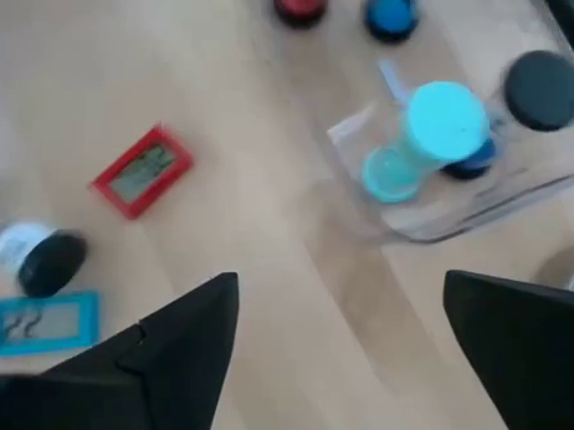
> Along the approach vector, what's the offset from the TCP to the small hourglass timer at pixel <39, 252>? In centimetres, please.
About 11.6 centimetres.
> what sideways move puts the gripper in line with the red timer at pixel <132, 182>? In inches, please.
Roughly 5.2 inches to the left.
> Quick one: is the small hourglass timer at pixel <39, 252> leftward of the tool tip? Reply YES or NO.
YES
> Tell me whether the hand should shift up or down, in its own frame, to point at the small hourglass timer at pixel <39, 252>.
It's down in the gripper's frame.
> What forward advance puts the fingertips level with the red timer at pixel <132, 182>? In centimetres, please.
Around 17.2 centimetres to go.
